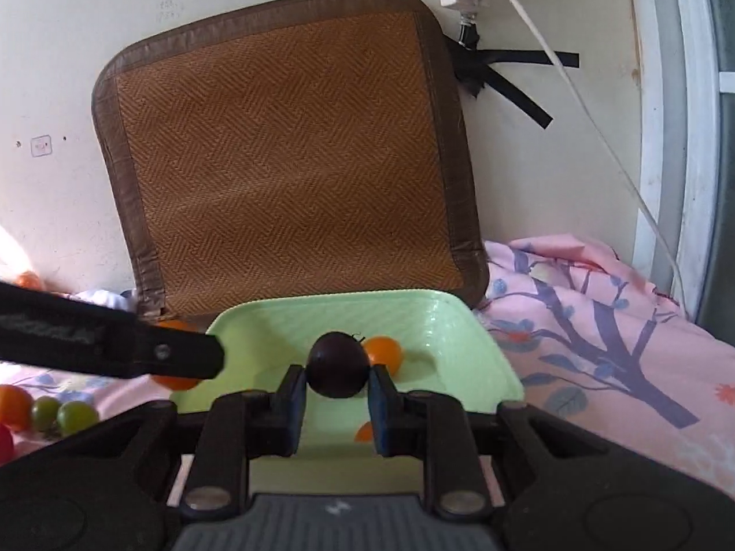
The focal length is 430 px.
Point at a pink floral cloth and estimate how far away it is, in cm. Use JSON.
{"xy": [634, 365], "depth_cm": 26.7}
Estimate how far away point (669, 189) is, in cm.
40.8
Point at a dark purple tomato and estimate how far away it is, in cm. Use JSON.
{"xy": [338, 372], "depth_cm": 13.3}
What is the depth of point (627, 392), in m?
0.238
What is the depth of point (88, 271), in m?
0.475
